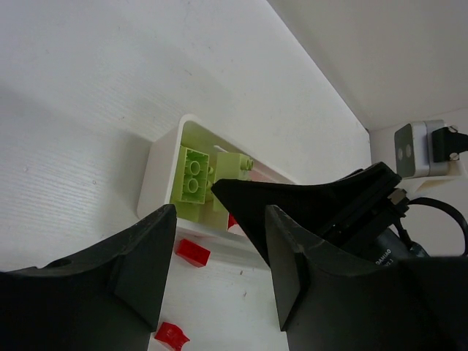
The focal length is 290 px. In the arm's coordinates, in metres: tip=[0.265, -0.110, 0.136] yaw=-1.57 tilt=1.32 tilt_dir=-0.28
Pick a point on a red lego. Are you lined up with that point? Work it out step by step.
Red lego: pixel (192, 252)
Spot straight below the gripper: (108, 232)
Error right in the picture ~ 0.083 m
Error up in the picture ~ -0.013 m
Picture right, in the arm's axes = (cos(yaw), sin(yaw)) = (cos(-1.57), sin(-1.57)) = (0.001, -1.000)
Picture up, in the arm's axes = (-sin(yaw), cos(yaw)) = (1.000, 0.001)
Move = error right * picture right + error up * picture up = 0.083 * (0.001, -1.000) + (-0.013) * (1.000, 0.001) = (-0.013, -0.083) m
Goal = tip + move = (0.265, -0.110) + (-0.013, -0.083) = (0.252, -0.193) m
Length of the move = sqrt((-0.013)**2 + (-0.083)**2) = 0.084 m
Lined up (within 0.02 m)? 0.084 >= 0.02, so no
